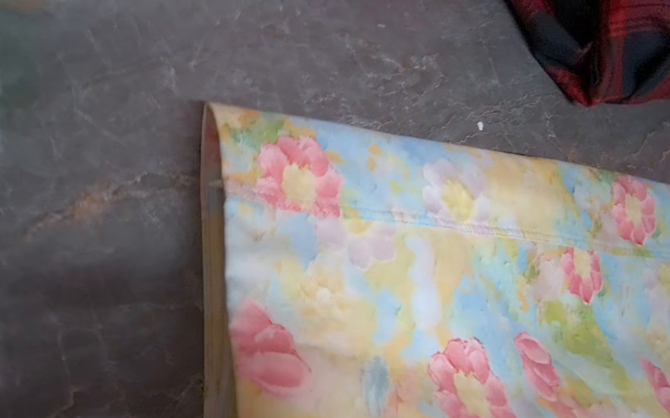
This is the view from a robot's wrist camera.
Given the spot at column 94, row 339 and the spot at column 669, row 94, the farther one from the lens is the spot at column 669, row 94.
The spot at column 87, row 127 sits 6.7 inches from the camera.
The camera is separated from the spot at column 392, row 210 by 8.1 inches.
The distance from the spot at column 669, row 94 to the spot at column 198, row 343 is 18.3 inches.
